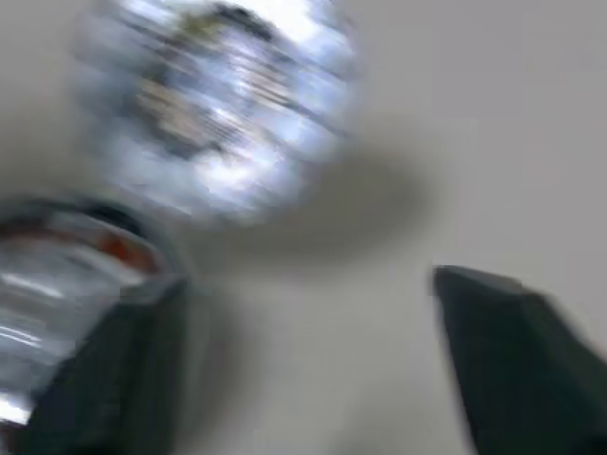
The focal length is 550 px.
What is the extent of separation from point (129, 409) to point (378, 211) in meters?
0.15

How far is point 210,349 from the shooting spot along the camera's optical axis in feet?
0.57

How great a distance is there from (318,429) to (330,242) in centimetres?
6.8

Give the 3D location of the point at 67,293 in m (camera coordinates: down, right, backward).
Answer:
(0.019, -0.069, -0.155)

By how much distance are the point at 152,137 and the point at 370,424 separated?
0.11 metres

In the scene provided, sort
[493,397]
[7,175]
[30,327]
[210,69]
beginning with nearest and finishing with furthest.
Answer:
[493,397] < [30,327] < [210,69] < [7,175]

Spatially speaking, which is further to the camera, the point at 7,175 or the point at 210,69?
the point at 7,175

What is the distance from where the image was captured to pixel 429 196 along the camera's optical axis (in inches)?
8.50

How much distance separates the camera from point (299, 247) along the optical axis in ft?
0.65

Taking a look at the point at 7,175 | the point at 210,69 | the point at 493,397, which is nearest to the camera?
the point at 493,397

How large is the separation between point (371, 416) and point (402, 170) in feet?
0.34

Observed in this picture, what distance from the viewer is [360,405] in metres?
0.16

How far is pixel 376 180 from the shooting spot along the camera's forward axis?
0.721 ft

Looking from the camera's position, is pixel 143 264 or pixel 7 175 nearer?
pixel 143 264

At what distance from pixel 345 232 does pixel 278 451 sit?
0.08 meters

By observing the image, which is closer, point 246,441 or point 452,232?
point 246,441

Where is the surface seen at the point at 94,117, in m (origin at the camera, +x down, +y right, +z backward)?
(-0.037, -0.071, -0.181)

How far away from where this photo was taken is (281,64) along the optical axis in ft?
0.56

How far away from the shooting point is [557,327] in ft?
0.26

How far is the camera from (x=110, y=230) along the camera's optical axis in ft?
0.56

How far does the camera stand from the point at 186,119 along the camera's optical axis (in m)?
0.18

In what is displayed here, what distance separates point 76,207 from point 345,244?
0.09 meters

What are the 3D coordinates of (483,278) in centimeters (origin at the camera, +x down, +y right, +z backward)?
(0.9, 3.0, -9.6)
